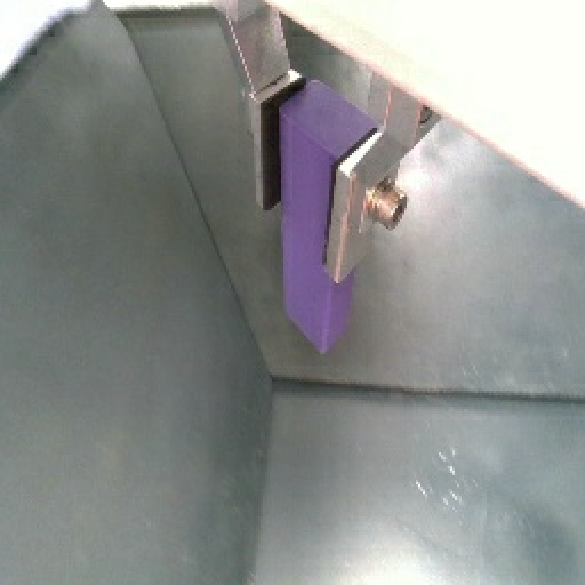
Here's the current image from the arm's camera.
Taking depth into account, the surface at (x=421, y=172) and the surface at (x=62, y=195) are 22.6 cm apart.
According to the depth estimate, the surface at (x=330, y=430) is 26.4 cm from the camera.
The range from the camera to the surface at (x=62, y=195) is 19.6 cm.
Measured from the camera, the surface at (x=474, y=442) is 25.4 cm away.
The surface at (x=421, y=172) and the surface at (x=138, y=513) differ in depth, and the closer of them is the surface at (x=138, y=513).
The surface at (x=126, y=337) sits 19.9 cm from the camera.
